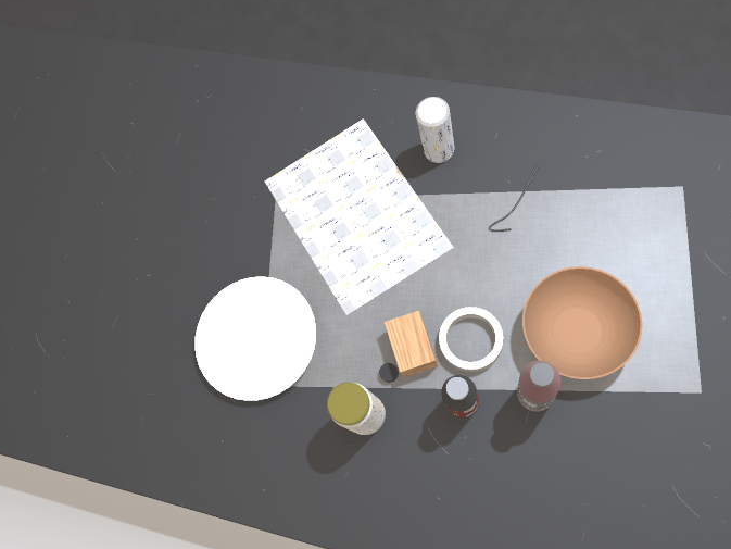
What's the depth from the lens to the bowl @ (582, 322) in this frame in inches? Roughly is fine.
43
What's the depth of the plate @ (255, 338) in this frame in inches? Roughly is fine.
47
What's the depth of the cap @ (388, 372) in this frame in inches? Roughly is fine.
44
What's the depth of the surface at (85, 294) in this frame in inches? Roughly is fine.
50
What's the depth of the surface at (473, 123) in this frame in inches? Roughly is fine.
49
